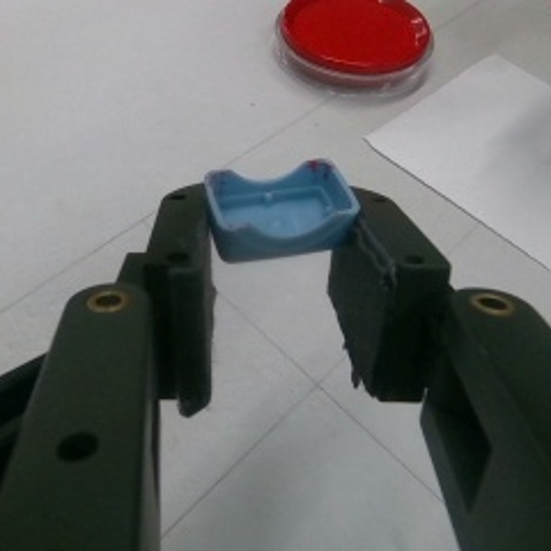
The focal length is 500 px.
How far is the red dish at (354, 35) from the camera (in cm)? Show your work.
True span ≈ 7.5 cm
Edges: (281, 44), (432, 44)
Span in the image = 432 − 281 = 151 px
Distance from the camera = focal length × true span ÷ span in the image = 500 × 7.5 ÷ 151 = 24.8 cm
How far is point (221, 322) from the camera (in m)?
0.172
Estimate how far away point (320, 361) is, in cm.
16.5
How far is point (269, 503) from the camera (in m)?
0.141
